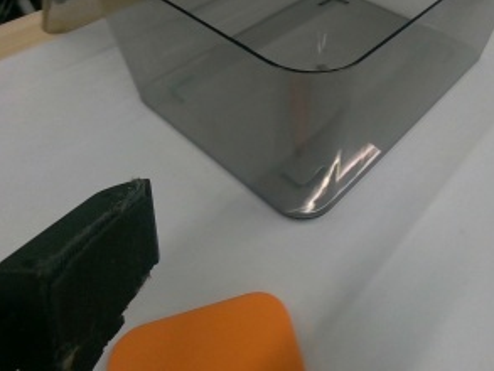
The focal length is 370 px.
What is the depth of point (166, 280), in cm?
17.4
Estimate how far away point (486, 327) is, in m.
0.164
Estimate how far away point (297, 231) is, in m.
0.192
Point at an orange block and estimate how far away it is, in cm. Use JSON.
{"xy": [209, 338], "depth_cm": 15.2}
